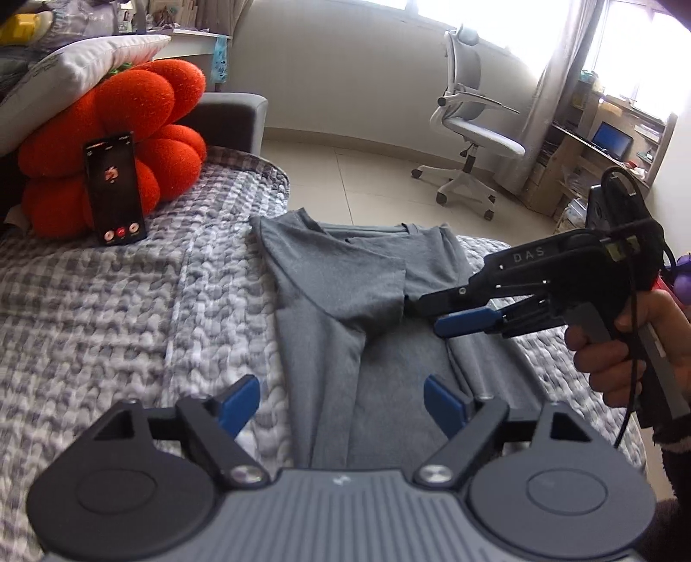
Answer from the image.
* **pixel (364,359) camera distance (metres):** 0.31
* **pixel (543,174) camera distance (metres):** 1.87
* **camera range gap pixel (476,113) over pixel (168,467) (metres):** 1.55
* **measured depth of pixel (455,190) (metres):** 1.74
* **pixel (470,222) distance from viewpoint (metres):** 1.60
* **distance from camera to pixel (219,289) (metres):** 0.34
